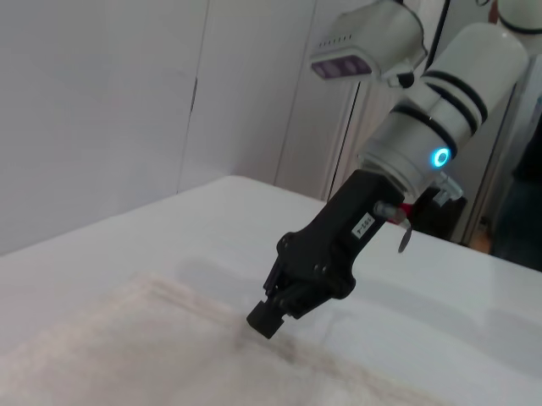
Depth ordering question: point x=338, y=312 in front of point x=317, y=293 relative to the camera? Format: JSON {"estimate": false}
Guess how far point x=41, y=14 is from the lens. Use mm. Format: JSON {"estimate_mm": 407}
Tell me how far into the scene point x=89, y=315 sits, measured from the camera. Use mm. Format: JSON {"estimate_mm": 382}
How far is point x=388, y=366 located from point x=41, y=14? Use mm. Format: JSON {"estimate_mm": 389}
